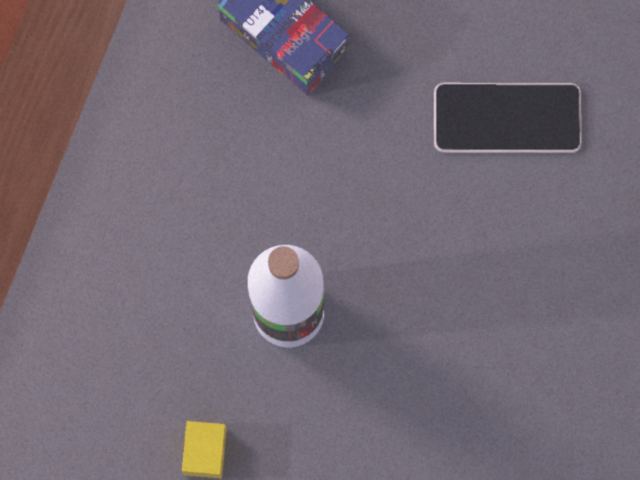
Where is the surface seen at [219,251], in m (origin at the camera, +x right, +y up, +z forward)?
(-0.108, -0.012, 2.956)

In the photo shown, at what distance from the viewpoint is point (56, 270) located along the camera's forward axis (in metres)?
2.953

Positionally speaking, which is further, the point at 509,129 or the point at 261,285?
the point at 509,129

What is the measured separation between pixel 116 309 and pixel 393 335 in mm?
298

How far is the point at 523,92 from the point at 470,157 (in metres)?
0.091

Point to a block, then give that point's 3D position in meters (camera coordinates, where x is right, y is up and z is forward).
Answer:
(204, 449), at (-0.121, -0.219, 2.875)

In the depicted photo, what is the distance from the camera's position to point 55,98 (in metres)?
3.673

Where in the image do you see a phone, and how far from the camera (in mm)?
(507, 118), 2973 mm

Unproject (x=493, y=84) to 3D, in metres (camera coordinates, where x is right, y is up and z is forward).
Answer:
(0.188, 0.169, 2.980)

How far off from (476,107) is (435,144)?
6.1cm

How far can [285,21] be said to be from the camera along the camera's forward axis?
9.615ft

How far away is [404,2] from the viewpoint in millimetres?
3007

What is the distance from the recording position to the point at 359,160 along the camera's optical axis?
297.4 centimetres

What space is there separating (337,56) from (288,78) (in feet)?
0.203

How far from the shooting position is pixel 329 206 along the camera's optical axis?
116.71 inches

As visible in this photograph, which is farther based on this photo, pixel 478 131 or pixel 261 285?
pixel 478 131

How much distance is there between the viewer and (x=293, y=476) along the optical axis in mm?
2909

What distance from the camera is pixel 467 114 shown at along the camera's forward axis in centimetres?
297.4
